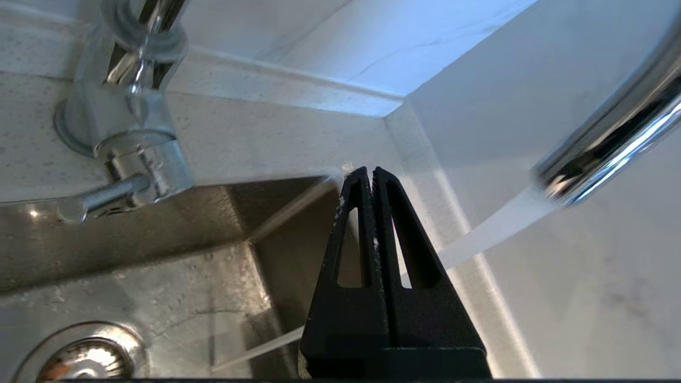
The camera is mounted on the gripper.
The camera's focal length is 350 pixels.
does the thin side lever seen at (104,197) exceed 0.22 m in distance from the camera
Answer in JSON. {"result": false}
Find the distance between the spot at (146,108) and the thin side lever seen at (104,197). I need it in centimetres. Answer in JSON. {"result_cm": 8.3}
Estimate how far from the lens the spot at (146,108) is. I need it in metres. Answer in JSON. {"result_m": 0.208}
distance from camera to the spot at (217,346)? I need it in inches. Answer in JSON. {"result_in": 18.0}
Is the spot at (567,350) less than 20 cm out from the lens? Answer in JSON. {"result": false}
